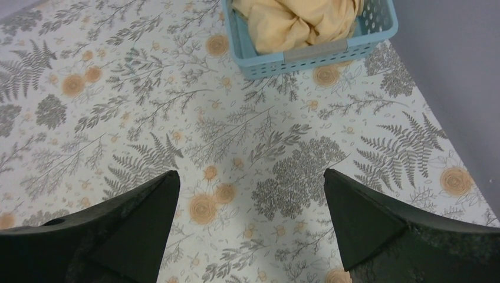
In this photo, is the gripper on the left or the right side of the cloth at column 290, row 23?
A. left B. right

A

I need the blue basket at column 377, row 20 lined up with the gripper without moving the gripper. Should I move it left or right, as it appears in the image?
A. left B. right

A

